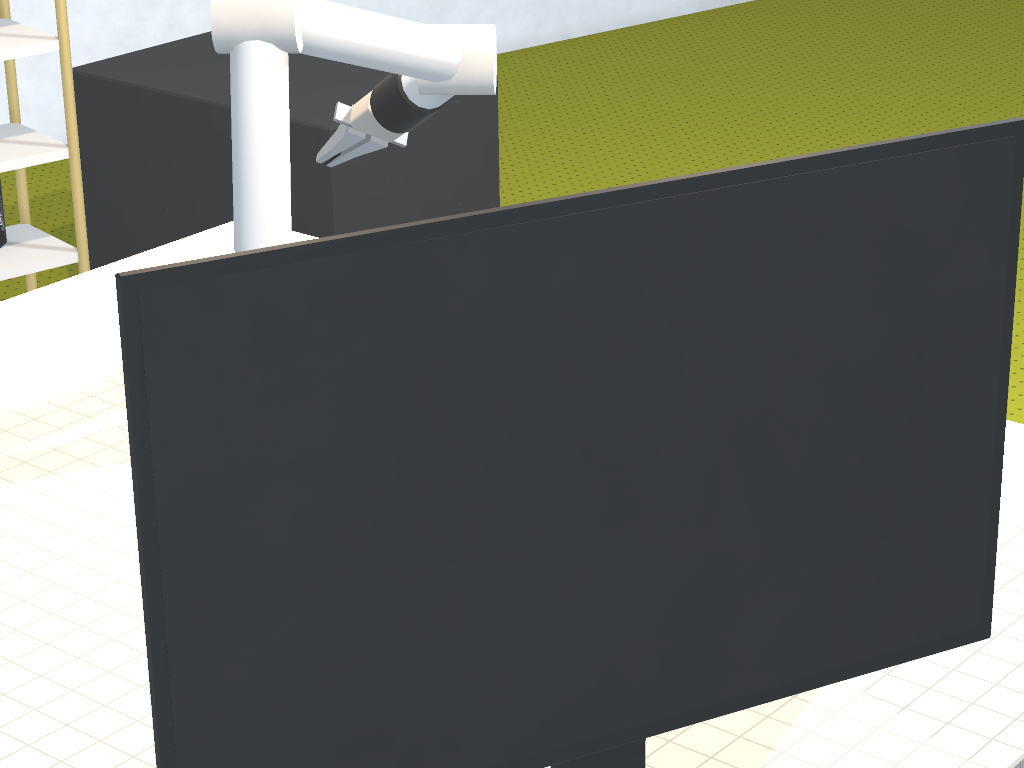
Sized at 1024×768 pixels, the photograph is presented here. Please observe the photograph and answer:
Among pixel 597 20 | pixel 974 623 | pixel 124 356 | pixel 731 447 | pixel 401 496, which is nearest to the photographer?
pixel 124 356

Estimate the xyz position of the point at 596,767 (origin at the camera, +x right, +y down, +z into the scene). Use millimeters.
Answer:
(53, 240, 1445)

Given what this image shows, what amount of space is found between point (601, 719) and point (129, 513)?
28.30 inches

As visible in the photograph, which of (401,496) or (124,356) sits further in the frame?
(401,496)

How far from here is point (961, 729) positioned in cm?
166.1

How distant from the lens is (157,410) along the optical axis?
3.968 ft

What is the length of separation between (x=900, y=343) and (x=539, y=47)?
471.4 centimetres

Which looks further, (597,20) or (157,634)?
(597,20)

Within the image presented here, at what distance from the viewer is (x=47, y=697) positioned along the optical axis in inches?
67.82

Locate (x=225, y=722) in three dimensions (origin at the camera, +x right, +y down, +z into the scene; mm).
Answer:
(-160, 190, 1294)

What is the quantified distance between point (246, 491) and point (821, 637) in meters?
0.428

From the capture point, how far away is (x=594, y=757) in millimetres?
1442

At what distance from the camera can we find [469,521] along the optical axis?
1326 millimetres

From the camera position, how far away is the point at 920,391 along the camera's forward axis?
1454 millimetres

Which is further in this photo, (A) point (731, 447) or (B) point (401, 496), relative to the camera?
(A) point (731, 447)

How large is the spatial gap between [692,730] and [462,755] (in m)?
0.328

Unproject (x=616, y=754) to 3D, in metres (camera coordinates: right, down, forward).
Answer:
(0.066, 0.233, 1.450)

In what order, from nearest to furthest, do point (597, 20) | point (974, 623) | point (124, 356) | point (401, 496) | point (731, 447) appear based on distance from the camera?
point (124, 356) → point (401, 496) → point (731, 447) → point (974, 623) → point (597, 20)

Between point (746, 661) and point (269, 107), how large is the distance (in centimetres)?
87.8

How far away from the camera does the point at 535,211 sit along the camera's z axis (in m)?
1.278

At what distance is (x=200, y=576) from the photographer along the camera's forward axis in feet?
4.117

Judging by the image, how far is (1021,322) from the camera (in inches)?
162.75

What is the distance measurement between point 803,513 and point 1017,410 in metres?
2.406
